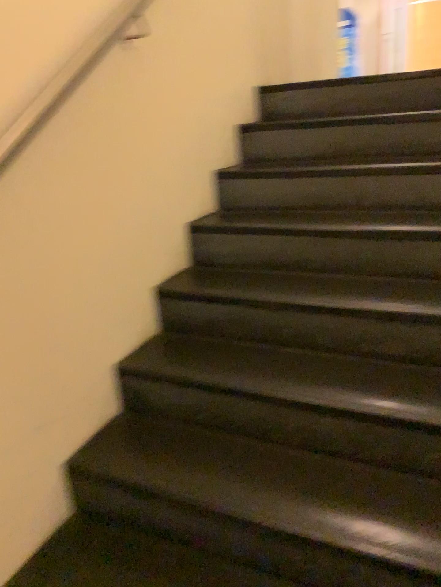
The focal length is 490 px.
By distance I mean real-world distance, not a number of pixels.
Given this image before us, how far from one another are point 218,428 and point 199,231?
2.57 ft

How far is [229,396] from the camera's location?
142 centimetres

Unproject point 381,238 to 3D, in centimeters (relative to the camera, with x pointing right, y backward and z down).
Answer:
(54, -163, -16)

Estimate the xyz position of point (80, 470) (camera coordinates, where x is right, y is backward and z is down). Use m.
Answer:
(-0.39, -1.36, 0.51)

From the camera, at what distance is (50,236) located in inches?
48.1

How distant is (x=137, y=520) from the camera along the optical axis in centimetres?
133

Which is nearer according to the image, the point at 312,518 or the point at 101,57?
the point at 312,518

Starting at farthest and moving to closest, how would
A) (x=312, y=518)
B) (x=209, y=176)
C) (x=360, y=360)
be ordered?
(x=209, y=176), (x=360, y=360), (x=312, y=518)

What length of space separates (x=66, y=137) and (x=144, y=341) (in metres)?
0.71

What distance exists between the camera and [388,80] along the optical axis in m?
2.20

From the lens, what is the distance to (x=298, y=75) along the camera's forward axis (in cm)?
255

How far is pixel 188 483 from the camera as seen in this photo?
4.10 feet

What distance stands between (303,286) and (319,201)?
1.48ft

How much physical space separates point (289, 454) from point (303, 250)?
72 cm

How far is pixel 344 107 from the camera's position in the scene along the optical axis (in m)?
2.28

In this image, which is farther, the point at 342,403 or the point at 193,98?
the point at 193,98

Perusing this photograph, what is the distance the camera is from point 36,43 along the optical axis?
113 cm

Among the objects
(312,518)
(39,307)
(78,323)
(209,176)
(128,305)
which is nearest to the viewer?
(312,518)

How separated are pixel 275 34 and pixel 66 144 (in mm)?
1734

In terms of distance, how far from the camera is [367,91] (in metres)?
2.23

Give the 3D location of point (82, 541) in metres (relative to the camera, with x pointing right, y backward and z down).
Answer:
(-0.37, -1.30, 0.68)

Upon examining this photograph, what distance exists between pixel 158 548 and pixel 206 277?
0.93 metres

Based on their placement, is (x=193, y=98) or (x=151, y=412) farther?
(x=193, y=98)
